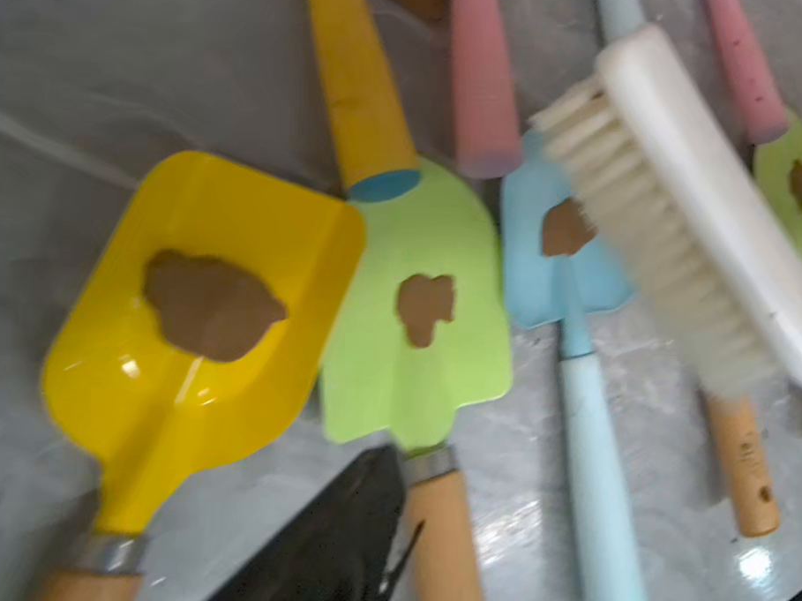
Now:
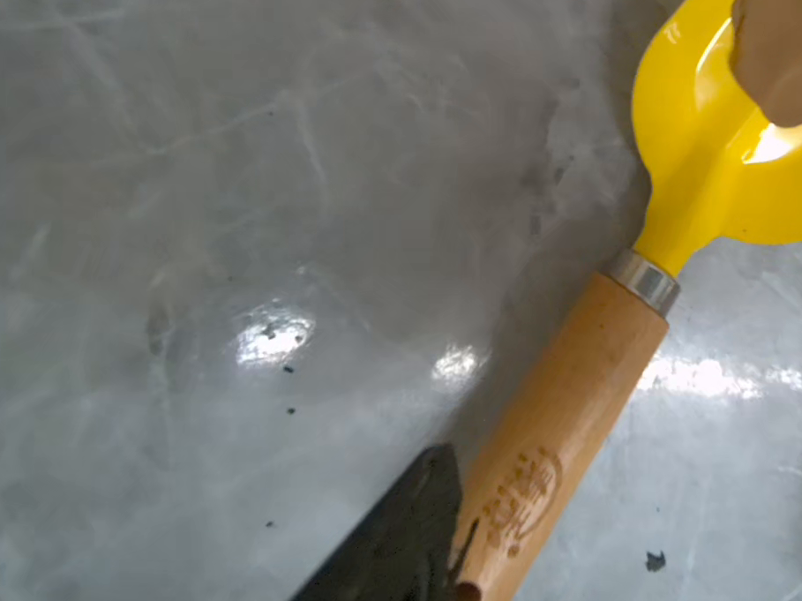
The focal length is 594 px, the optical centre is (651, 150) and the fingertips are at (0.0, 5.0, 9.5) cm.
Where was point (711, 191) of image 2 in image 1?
[168, 443]
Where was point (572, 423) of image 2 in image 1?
out of view
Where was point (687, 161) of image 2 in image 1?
[139, 428]
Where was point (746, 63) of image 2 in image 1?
[172, 328]
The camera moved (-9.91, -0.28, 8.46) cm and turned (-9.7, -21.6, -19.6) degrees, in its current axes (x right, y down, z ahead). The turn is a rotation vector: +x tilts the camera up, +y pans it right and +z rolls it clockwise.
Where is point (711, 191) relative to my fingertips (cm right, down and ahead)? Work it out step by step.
Same point in image 1: (168, 443)
Lens distortion: small
Corrected for the turn = (168, 443) rotated by (9.7, 21.6, 19.6) degrees = (436, 182)
Parallax in x = 436 - 711 = -275 px
Pixels from centre = 436 - 651 = -215 px
Depth = (focal length · move right - pixels from centre · move ahead) / parallax = (594 · (-9.91) - (-215) · 8.46) / (-275) = (-5886.54 - (-1818.9)) / (-275) = -4067.64 / (-275) = 14.8 cm
Right of the camera = (x - centre x) · depth / focal length = (711 - 651) · 14.8 / 594 = 1.5 cm
Down from the camera = (y - centre y) · depth / focal length = (191 - 150) · 14.8 / 594 = 1.0 cm
Offset = (right, down, depth) - fingertips = (1.5, 1.0, 14.8) - (0.0, 5.0, 9.5) = (1.5, -4.0, 5.3) cm
Is that point where the fingertips would close? no
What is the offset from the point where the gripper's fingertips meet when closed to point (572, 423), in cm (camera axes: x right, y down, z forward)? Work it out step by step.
Same point in image 1: out of view, so can't triangulate
Depth by eye ≈ 13.0 cm
Right of the camera ≈ -1.7 cm
Down from the camera ≈ 5.6 cm
Offset = (right, down, depth) - fingertips = (-1.7, 5.6, 13.0) - (0.0, 5.0, 9.5) = (-1.7, 0.6, 3.5) cm
Is that point where the fingertips would close? no
